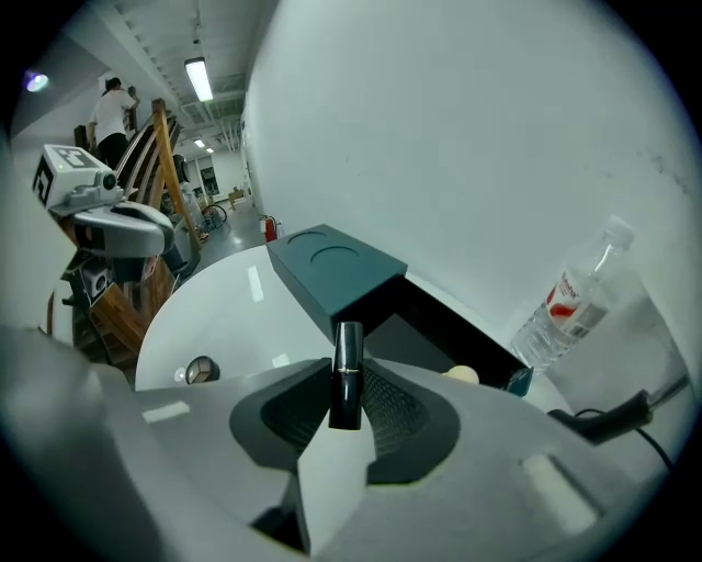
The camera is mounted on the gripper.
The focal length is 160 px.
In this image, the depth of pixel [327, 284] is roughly 22.2 centimeters.
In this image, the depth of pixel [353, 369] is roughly 10.4 centimeters.
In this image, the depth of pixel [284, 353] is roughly 21.4 centimeters.
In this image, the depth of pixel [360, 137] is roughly 32.4 centimeters.
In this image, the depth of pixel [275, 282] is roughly 33.6 centimeters.
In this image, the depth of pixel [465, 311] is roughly 26.1 centimeters.
